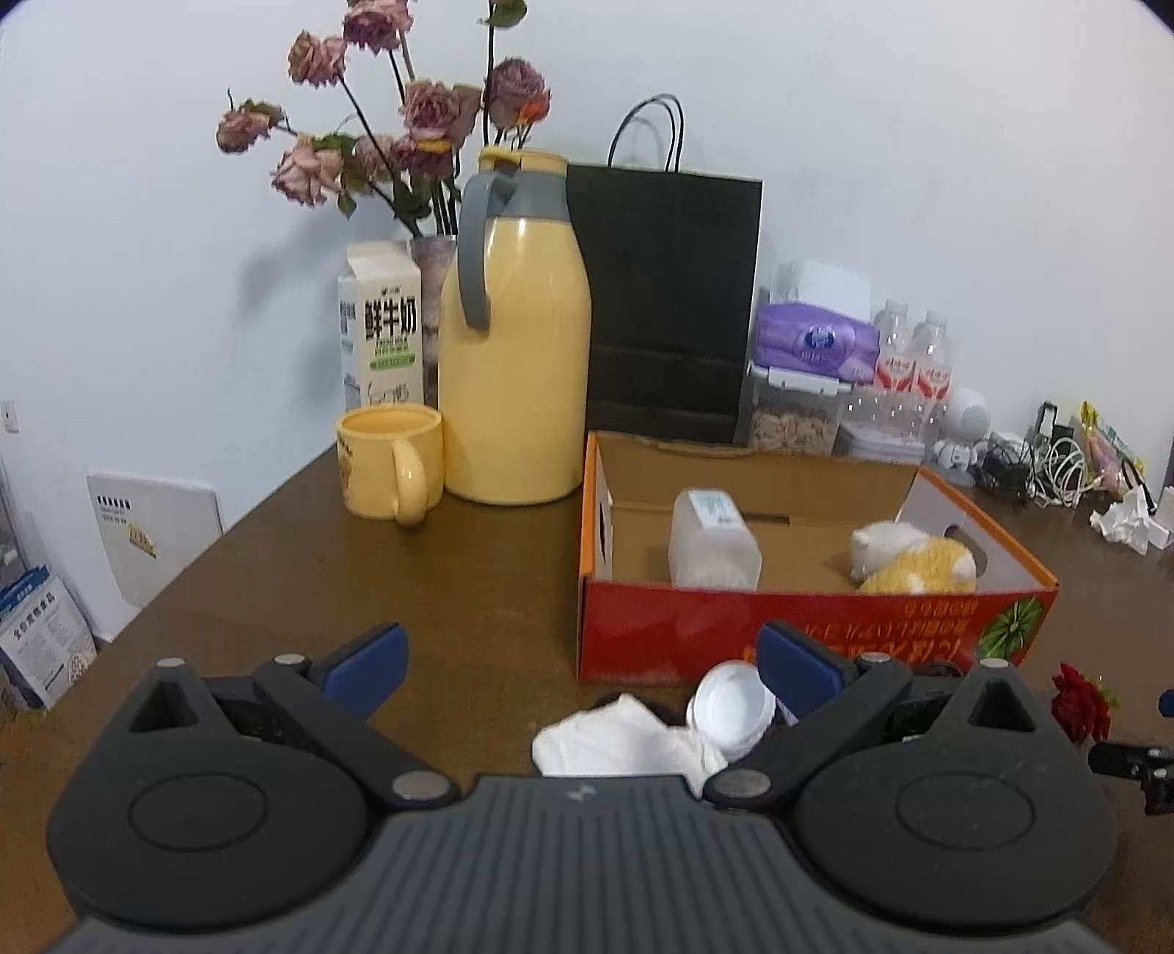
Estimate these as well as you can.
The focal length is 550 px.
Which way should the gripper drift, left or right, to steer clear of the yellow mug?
right

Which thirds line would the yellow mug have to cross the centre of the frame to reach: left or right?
right

